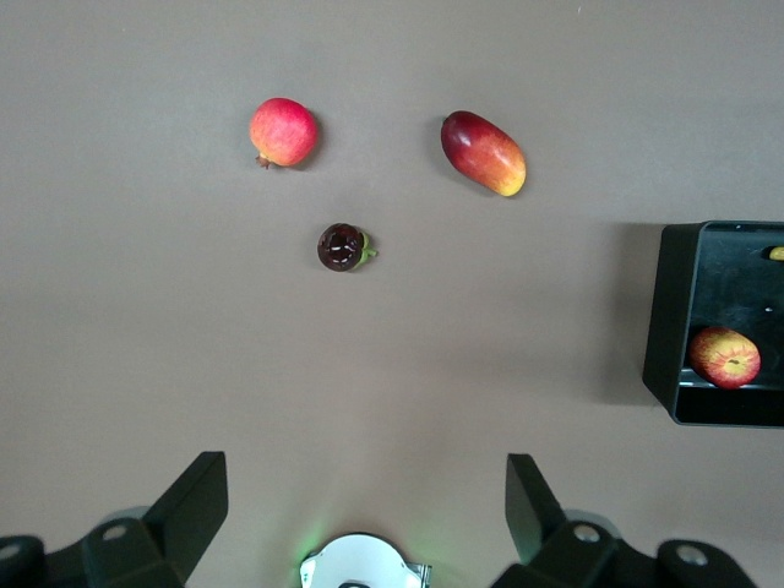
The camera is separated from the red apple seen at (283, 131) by 554 mm.
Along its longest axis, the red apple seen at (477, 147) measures 116 mm.
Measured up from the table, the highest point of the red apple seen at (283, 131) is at 67 mm.
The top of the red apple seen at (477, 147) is 54 mm above the table.
